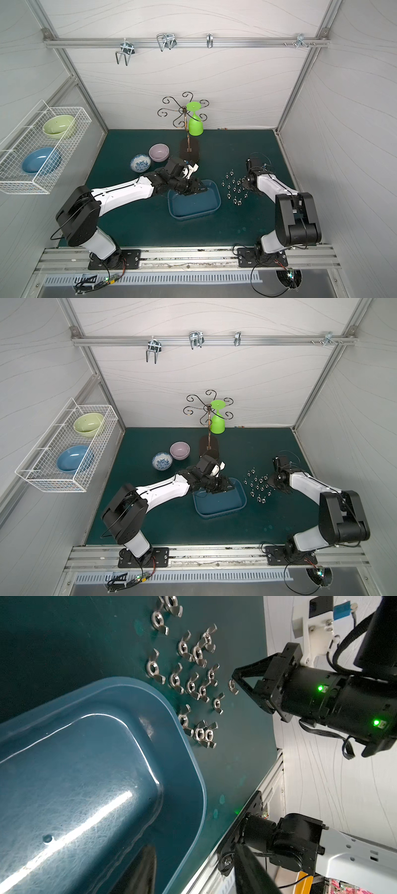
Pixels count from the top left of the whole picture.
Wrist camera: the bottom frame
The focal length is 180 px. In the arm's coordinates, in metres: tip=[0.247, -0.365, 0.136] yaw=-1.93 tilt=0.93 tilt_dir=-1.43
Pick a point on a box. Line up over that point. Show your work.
Box: pixel (191, 770)
Where the gripper would land: (100, 804)
Error right in the image ≈ 0.067 m
Error up in the image ≈ 0.028 m
Image right, in the arm's axes = (cos(yaw), sin(yaw)) = (cos(-1.93), sin(-1.93)) = (-0.352, -0.936)
Image up, in the arm's axes = (-sin(yaw), cos(yaw)) = (0.936, -0.352)
Move = error right × image right + error up × image up = 0.067 × (-0.352, -0.936) + 0.028 × (0.936, -0.352) = (0.003, -0.073) m
New position = tip + move = (0.247, -0.365) + (0.003, -0.073) = (0.250, -0.438) m
Length of the move = √(0.003² + (-0.073)²) = 0.073 m
Lined up before moving (within 0.02 m)? 0.073 ≥ 0.02, so no
